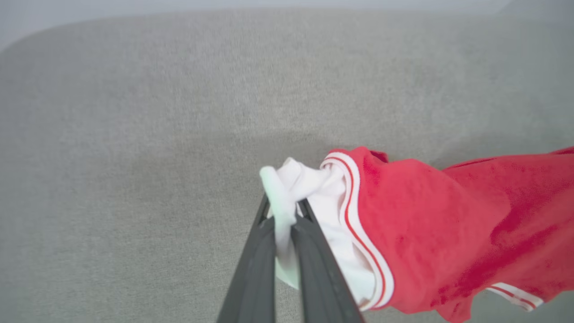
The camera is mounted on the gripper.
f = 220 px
[INFO] range to point (526, 79): 33.2 cm.
[INFO] camera range to point (49, 27): 27.4 cm.
[INFO] Euclidean point (462, 162)–point (526, 79): 21.2 cm.
[INFO] point (268, 93) camera distance: 26.9 cm.
[INFO] sensor-to-point (115, 55) distance: 26.6 cm.
[INFO] measured depth of point (420, 108): 28.5 cm.
[INFO] range to point (462, 162): 27.6 cm.
[INFO] camera depth of point (219, 104): 26.0 cm.
